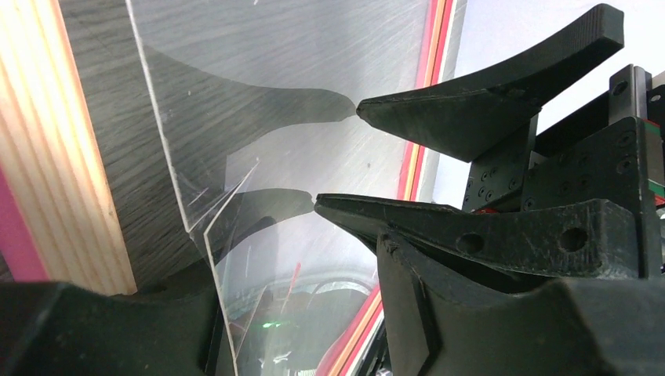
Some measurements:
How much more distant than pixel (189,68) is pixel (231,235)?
About 38 mm.
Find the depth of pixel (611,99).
About 130 mm.
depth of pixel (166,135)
About 99 mm.
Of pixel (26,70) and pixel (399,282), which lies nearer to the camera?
Pixel (26,70).
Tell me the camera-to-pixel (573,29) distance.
About 135 mm.
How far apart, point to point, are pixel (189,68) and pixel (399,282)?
About 88 mm.
